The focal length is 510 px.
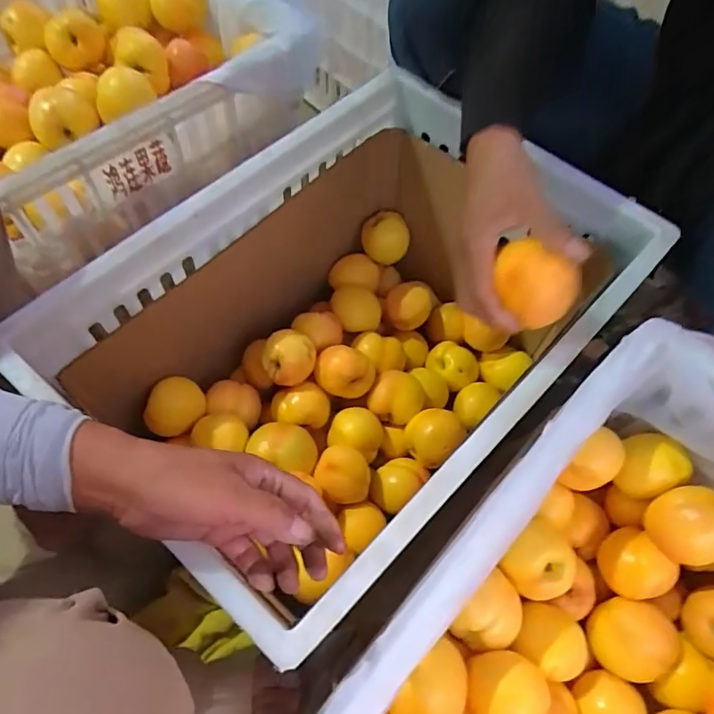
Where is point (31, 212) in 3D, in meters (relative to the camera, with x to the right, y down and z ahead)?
(-0.327, -0.142, 0.527)

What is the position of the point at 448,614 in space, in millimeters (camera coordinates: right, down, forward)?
(57, 161, 303)

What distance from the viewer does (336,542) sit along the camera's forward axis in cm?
31.9

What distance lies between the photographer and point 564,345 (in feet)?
1.38

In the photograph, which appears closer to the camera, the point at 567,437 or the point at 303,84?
the point at 567,437

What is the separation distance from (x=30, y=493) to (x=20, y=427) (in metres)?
0.04

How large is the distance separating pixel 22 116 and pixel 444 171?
1.624 feet

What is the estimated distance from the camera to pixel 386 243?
692 mm

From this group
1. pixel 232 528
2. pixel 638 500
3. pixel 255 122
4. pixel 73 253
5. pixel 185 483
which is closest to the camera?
pixel 185 483

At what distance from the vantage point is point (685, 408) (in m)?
0.43

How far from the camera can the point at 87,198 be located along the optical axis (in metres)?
0.57

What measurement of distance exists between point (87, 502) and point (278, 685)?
13.88 inches

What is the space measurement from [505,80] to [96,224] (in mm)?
449

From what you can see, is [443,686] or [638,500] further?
[638,500]

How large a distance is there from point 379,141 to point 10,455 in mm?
489

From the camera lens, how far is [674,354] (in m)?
0.41

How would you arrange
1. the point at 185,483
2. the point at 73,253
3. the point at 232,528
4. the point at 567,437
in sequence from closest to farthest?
the point at 185,483
the point at 232,528
the point at 567,437
the point at 73,253

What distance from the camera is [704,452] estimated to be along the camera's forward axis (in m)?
0.43

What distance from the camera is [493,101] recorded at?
0.51 meters

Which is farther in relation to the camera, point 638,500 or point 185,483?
point 638,500

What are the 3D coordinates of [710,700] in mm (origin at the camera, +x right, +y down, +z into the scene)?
(286, 279, 390)

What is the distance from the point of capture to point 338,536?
1.046 ft

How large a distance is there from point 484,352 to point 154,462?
1.662 ft
